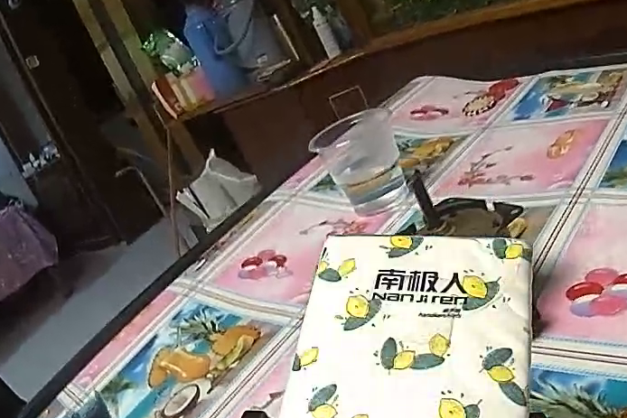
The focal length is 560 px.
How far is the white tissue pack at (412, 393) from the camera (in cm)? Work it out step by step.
Real size ≈ 5.1 cm
Opposite edges: (285, 388), (527, 399)
Apparent size = √((527 - 285)² + (399 - 388)²) = 242 px
Distance from the camera = focal length · real size / apparent size = 560 · 5.1 / 242 = 11.8 cm
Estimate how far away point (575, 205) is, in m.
0.366
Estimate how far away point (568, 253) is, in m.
0.328
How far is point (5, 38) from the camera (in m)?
2.895
